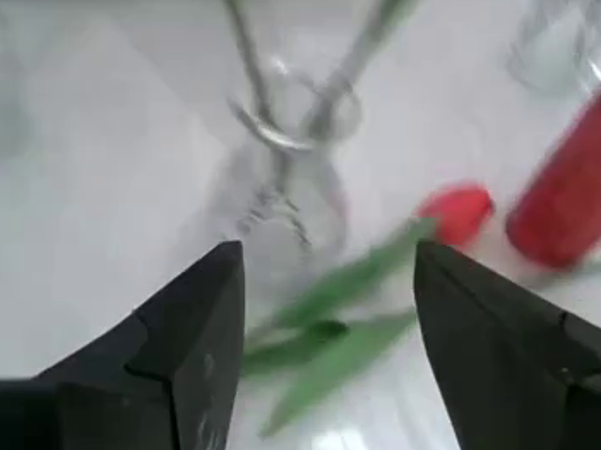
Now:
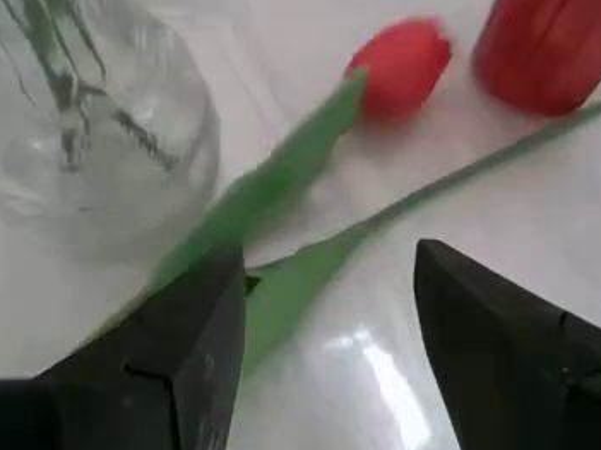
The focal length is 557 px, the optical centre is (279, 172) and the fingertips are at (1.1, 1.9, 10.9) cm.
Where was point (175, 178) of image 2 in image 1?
[306, 253]
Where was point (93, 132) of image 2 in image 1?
[268, 221]
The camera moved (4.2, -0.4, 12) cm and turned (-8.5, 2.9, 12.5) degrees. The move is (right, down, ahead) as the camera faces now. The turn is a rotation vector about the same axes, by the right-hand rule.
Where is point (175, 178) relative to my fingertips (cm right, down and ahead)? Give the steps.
Same point in image 1: (306, 253)
Lens distortion: small
Without the rotation = (306, 253) rotated by (8.5, -2.9, -12.5) degrees = (286, 166)
Parallax in x = 286 - 175 = 111 px
Pixels from centre = 286 - 279 = 7 px
Depth = (focal length × move right - pixels from centre × move ahead) / parallax = (557 × 4.2 - 7 × 12) / 111 = (2339.4 - 84) / 111 = 2255.4 / 111 = 20.3 cm
Right of the camera = (x - centre x) × depth / focal length = (175 - 279) × 20.3 / 557 = -3.8 cm
Down from the camera = (y - centre y) × depth / focal length = (178 - 172) × 20.3 / 557 = 0.2 cm
Offset = (right, down, depth) - fingertips = (-3.8, 0.2, 20.3) - (1.1, 1.9, 10.9) = (-4.9, -1.7, 9.4) cm
Between the fingers? no
